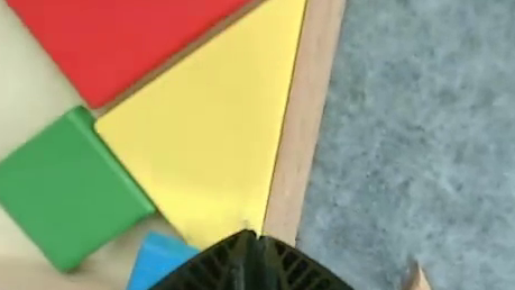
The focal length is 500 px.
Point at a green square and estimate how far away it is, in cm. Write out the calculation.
Location: (61, 184)
Edge pixels: (30, 140), (102, 244)
Apparent span = √((102 - 30)² + (244 - 140)²) = 126 px
Physical span ≈ 3.4 cm
Depth = focal length × physical span / apparent span = 500 × 3.4 / 126 = 13.5 cm
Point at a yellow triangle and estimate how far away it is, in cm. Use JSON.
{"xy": [195, 136], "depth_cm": 13.4}
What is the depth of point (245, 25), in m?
0.127
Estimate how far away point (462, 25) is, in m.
0.133
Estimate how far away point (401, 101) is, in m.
0.138
